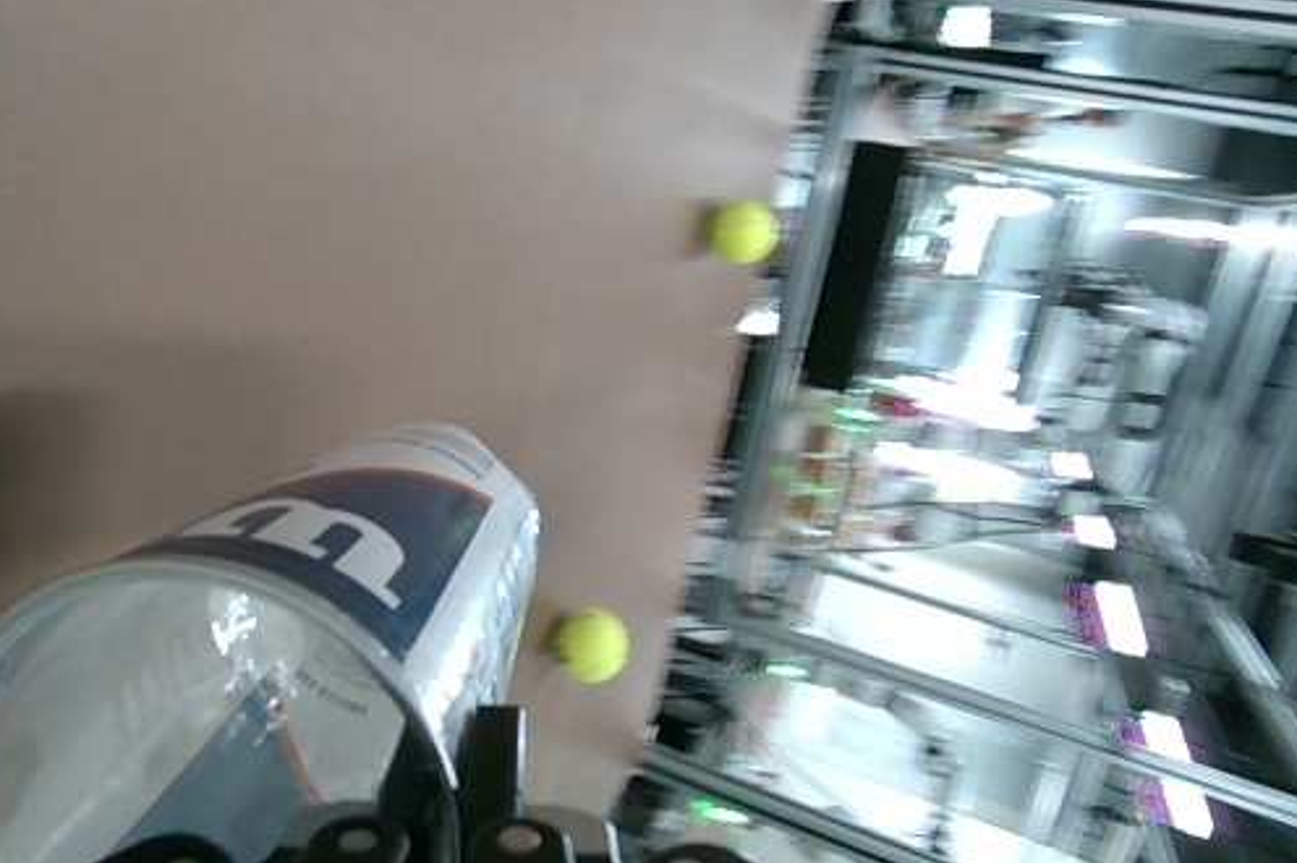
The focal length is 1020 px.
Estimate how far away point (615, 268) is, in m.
0.821
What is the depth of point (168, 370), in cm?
37.0
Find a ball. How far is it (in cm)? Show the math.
Location: (589, 636)
Opposite edges: (553, 644), (628, 644)
Size in the image = 628 - 553 = 75 px
Real size ≈ 7.1 cm
Depth = focal length · real size / size in the image = 1020 · 7.1 / 75 = 96.6 cm
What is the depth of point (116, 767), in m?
0.176
